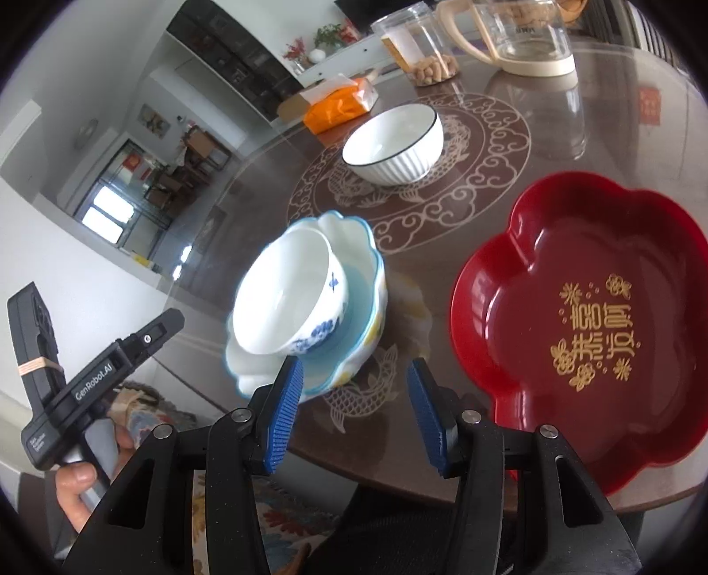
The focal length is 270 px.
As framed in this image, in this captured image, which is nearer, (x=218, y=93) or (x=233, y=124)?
(x=218, y=93)

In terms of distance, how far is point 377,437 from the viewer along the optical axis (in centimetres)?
17.9

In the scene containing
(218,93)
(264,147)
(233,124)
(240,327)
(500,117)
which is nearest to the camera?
(240,327)

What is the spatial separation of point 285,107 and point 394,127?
9.788 feet

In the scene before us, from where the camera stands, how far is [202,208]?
11.229ft

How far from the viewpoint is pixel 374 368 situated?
0.208m

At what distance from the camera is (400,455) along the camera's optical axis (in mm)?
163

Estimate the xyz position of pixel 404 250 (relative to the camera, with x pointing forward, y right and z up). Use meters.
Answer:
(0.244, 0.050, 0.039)

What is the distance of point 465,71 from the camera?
342 millimetres

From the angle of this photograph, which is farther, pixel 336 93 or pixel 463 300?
pixel 336 93

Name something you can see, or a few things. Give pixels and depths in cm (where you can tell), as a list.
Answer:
- white bowl [283, 300]: 23.2 cm
- red flower-shaped plate [575, 309]: 12.0 cm
- scalloped blue-rimmed plate [367, 265]

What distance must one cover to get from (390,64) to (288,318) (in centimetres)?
295.4

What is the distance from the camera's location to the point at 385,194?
29.6 centimetres

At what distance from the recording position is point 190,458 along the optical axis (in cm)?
6.0

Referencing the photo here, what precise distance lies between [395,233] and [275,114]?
3.665 meters

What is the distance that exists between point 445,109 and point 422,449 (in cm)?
41.3

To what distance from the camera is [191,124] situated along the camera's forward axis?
333.8cm

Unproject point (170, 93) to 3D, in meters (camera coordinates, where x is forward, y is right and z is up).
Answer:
(2.734, -2.845, 3.147)
